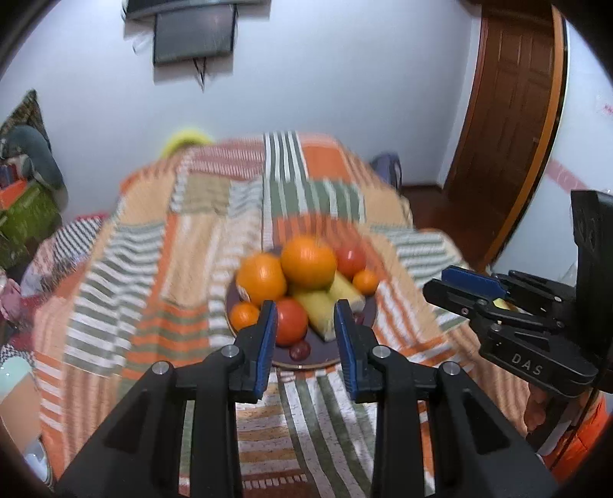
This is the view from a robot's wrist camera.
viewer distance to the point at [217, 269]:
0.310 m.
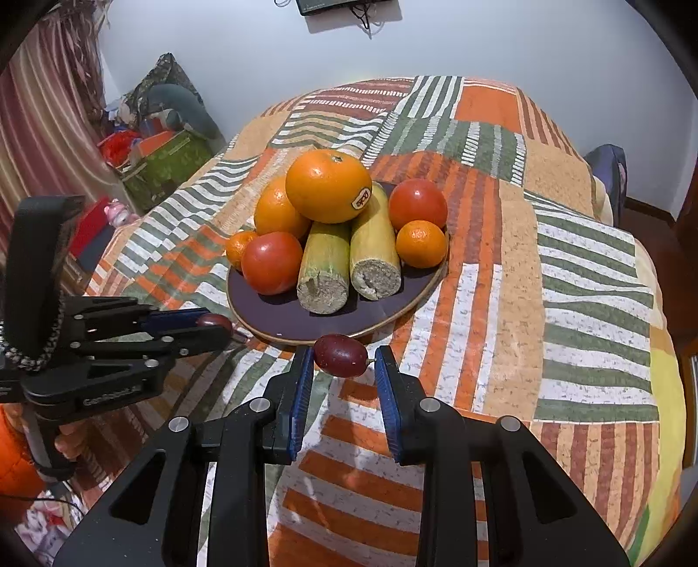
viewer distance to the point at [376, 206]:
0.202 m.
